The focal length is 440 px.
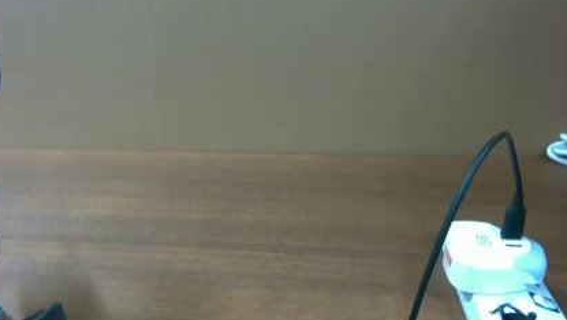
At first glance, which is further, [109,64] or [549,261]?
[109,64]

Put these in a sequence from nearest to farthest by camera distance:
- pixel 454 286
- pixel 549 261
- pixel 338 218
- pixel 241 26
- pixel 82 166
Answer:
pixel 454 286
pixel 549 261
pixel 338 218
pixel 241 26
pixel 82 166

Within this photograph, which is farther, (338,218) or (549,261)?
(338,218)

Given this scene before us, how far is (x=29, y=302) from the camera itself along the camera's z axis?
36.7cm

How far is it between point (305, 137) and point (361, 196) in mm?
146

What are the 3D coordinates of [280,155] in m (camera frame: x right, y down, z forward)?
(-0.004, -0.007, 0.639)

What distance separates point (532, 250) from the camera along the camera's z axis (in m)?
0.33

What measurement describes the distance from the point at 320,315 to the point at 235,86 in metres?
0.36

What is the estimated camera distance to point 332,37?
1.885 feet

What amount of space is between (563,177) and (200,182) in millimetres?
464

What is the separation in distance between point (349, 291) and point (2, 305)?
0.29 metres

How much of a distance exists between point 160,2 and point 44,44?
17.9 centimetres

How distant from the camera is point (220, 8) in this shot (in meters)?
0.57

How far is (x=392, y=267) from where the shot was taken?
404mm

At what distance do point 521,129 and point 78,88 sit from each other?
0.62 m

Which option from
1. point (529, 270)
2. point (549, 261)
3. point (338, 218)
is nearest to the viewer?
point (529, 270)

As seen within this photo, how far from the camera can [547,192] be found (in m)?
0.53

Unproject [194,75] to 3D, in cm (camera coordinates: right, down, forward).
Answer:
(-12.1, -11.5, 60.9)

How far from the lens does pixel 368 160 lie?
61.5 centimetres

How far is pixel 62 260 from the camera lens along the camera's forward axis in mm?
420

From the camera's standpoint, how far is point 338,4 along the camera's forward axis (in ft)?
1.83

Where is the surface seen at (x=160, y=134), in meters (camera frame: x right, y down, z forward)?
(-0.180, -0.037, 0.649)
